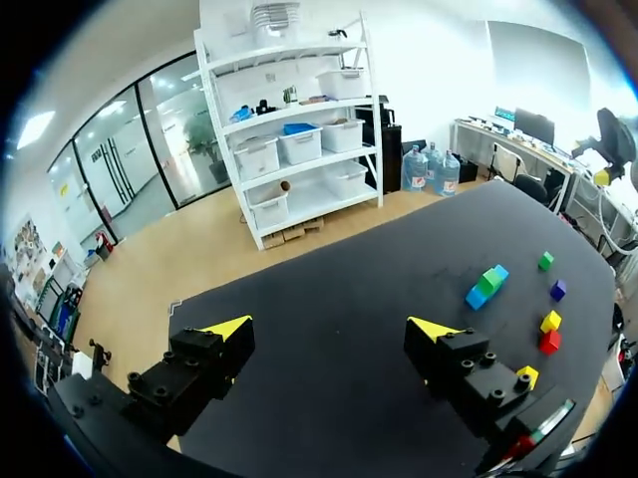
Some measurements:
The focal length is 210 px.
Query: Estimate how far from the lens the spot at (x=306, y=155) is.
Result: 1.36 metres.
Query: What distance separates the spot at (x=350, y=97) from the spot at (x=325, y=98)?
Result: 0.17 metres.
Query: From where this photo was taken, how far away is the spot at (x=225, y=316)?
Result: 0.34 metres.
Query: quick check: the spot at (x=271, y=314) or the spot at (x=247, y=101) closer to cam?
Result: The spot at (x=271, y=314).
